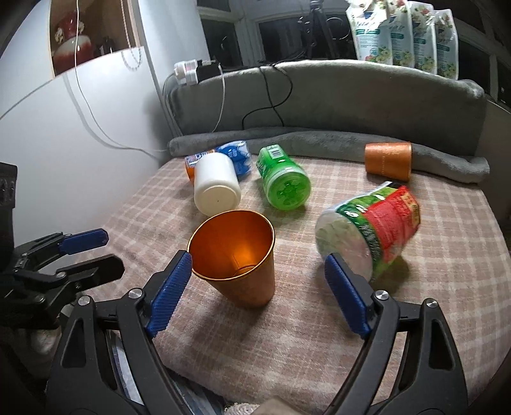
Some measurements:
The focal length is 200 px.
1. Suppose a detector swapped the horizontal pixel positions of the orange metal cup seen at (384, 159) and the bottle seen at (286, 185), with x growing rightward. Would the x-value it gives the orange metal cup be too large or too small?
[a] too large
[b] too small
[b]
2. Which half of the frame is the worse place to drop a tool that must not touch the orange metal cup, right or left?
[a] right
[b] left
[a]
